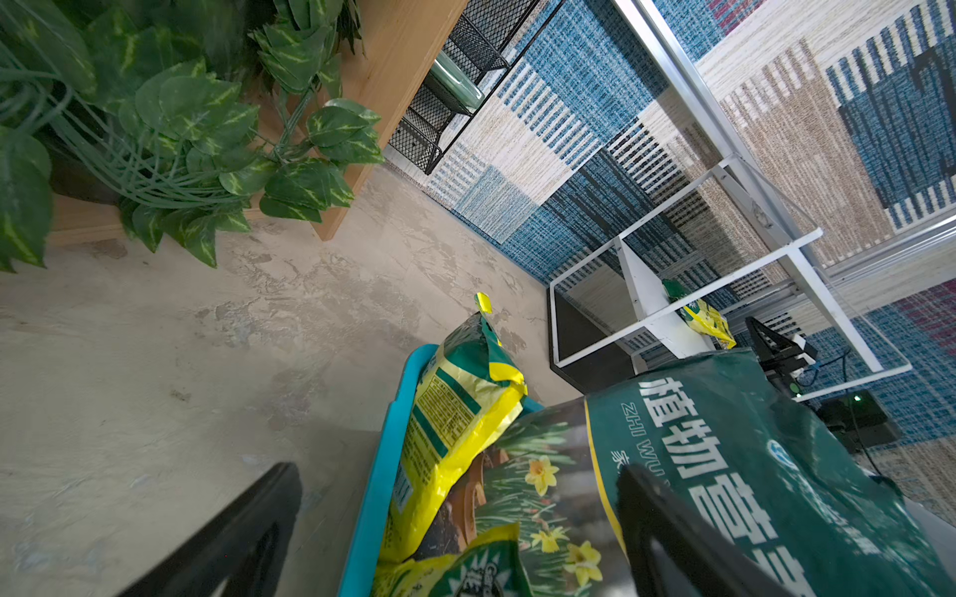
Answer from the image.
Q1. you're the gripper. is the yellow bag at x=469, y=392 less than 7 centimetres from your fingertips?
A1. No

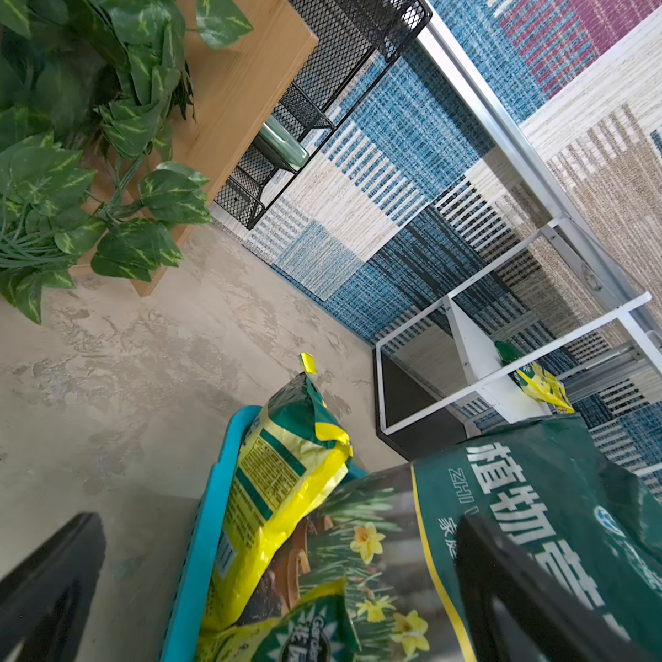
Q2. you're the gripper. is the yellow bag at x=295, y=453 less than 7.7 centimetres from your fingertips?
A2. No

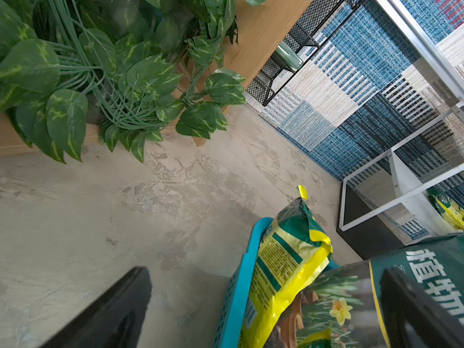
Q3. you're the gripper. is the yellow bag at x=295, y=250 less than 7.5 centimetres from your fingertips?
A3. No

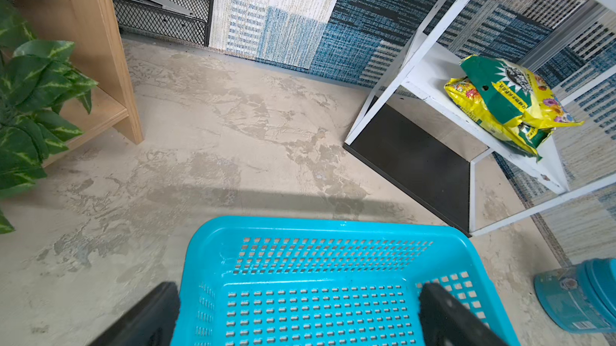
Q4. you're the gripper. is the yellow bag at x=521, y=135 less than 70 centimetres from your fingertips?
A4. Yes

